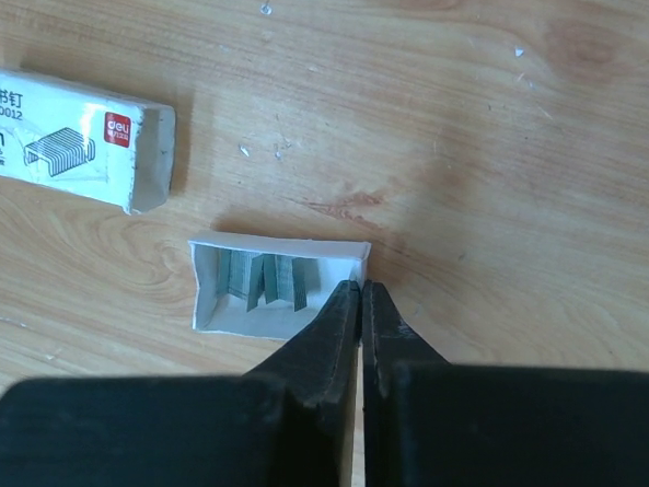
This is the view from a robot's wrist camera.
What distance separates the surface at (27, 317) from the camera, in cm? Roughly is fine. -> 19 cm
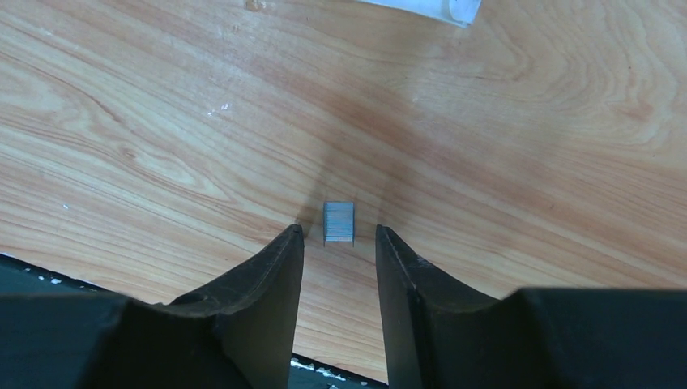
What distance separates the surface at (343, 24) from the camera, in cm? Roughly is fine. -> 12 cm
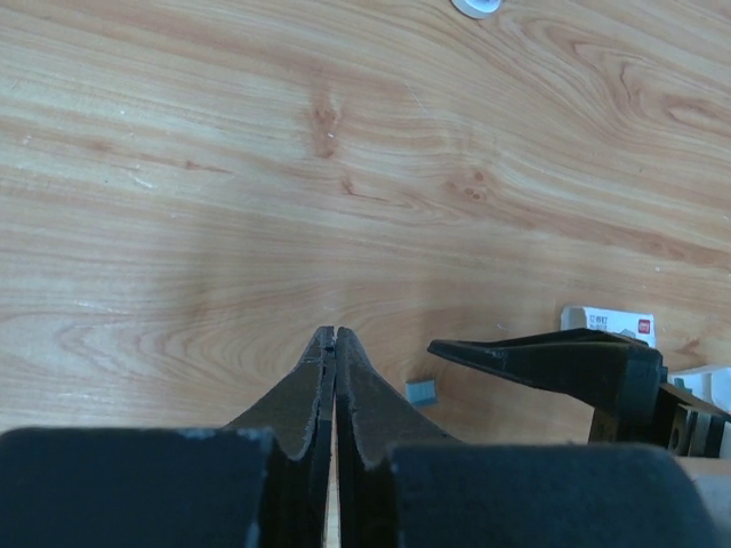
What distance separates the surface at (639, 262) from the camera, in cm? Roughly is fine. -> 32 cm
